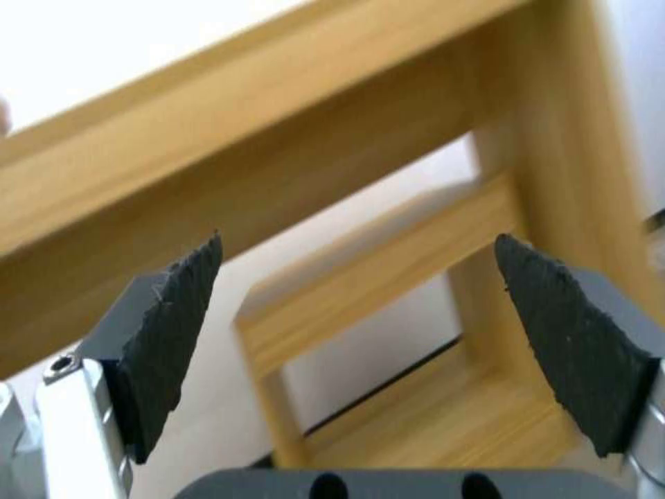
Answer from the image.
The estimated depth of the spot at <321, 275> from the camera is 24.2 in.
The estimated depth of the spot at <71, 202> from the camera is 16.0 in.
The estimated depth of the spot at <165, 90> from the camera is 16.6 in.
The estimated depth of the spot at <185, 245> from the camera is 27.1 in.
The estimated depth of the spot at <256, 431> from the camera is 42.1 in.
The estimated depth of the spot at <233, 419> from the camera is 41.5 in.
